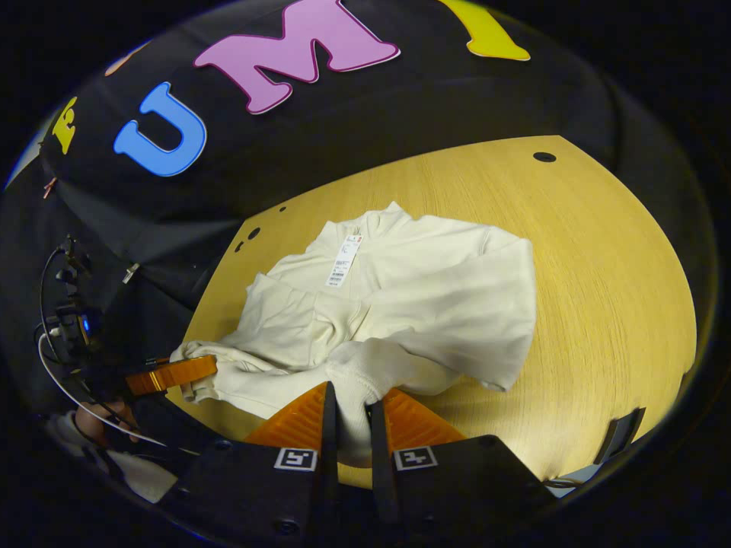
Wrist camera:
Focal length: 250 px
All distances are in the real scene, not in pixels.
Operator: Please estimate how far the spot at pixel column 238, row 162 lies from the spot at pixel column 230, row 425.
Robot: roughly 27.6 in
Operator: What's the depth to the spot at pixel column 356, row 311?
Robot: roughly 13.9 in
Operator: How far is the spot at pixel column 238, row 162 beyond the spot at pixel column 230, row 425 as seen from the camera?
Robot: roughly 8.2 in
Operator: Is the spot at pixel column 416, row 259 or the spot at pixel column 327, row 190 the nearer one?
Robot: the spot at pixel column 416, row 259
